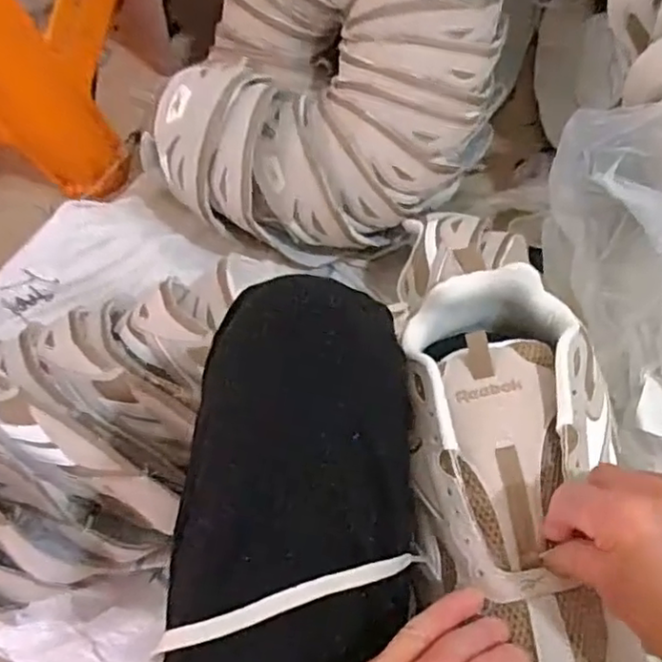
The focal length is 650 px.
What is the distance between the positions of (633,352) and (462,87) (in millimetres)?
310

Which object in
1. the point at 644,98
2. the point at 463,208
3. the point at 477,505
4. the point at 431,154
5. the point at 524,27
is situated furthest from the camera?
the point at 524,27

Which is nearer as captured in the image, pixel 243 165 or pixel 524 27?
pixel 243 165

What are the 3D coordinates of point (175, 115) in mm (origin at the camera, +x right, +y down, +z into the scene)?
(-134, -197, 665)

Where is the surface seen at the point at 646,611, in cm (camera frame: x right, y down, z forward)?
(12.2, 10.8, 22.6)

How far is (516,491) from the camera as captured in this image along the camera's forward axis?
12.06 inches

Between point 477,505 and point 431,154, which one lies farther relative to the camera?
point 431,154

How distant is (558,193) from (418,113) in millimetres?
163

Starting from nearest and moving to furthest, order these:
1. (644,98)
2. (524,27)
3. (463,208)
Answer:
(644,98) < (463,208) < (524,27)

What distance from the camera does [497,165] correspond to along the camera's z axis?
844 millimetres

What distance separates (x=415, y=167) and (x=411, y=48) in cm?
11.1

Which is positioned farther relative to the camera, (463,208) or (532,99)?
(532,99)

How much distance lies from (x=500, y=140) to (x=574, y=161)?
28.1 cm

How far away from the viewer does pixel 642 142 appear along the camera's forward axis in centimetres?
56.4

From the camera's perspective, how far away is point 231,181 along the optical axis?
2.176ft

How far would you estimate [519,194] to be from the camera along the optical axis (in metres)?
0.750

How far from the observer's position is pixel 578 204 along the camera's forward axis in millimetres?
602

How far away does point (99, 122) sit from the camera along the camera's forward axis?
3.012 ft

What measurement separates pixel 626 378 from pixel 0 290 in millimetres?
628

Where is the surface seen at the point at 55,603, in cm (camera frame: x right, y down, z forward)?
(-22.2, 23.0, 57.5)

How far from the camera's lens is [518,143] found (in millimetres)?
858

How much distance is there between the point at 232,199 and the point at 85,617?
1.302 ft

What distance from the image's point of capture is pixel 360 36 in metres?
0.671
